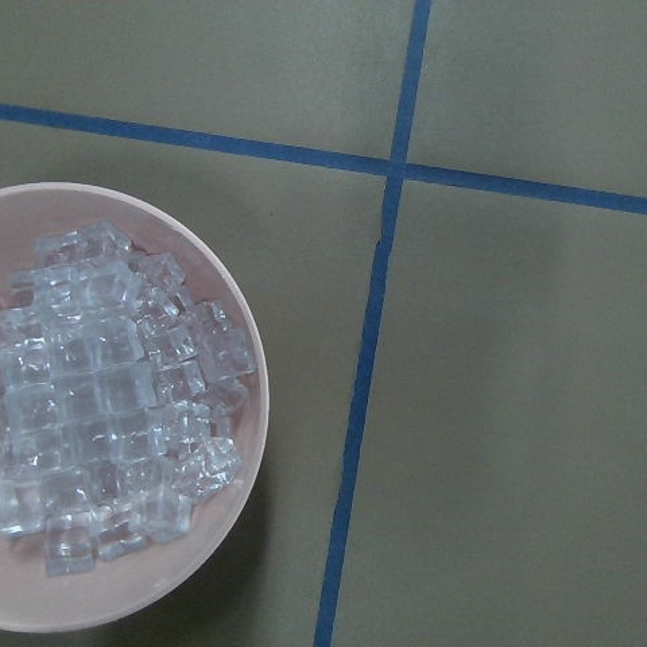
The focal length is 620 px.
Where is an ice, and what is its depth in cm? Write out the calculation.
Location: (69, 556)
Edge pixels: (66, 514), (70, 573)
Size in pixels = √((70 − 66)² + (573 − 514)²) = 59 px
Real size ≈ 2.9 cm
Depth = focal length × real size ÷ size in pixels = 620 × 2.9 ÷ 59 = 30.5 cm
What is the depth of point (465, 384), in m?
0.374
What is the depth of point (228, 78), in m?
0.388
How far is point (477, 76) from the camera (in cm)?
38.5
